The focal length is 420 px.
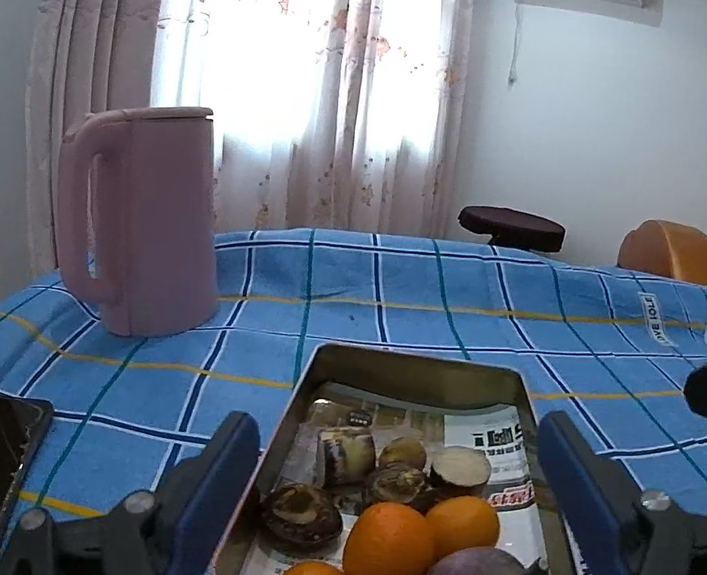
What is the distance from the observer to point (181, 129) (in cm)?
33.0

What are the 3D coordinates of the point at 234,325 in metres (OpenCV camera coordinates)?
(-0.119, 0.036, 0.400)

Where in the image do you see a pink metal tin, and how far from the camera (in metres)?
(408,372), 0.292 metres

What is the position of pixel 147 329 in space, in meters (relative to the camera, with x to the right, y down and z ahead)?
(-0.199, 0.038, 0.362)

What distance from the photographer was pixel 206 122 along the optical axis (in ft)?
1.17

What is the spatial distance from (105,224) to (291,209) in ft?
3.89

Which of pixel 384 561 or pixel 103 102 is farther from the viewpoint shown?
pixel 103 102

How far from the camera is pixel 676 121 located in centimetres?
180.3

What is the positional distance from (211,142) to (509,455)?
378 mm

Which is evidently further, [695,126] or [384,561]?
[695,126]

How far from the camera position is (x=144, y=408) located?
264mm

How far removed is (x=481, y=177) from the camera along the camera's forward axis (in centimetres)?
258.3

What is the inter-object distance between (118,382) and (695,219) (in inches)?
111.57

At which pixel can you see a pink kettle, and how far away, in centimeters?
(137, 223), 33.4 centimeters

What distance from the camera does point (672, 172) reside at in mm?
1903

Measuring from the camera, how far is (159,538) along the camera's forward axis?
0.06m

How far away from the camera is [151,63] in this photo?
0.81 meters

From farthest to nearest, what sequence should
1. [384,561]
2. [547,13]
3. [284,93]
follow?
[547,13]
[284,93]
[384,561]
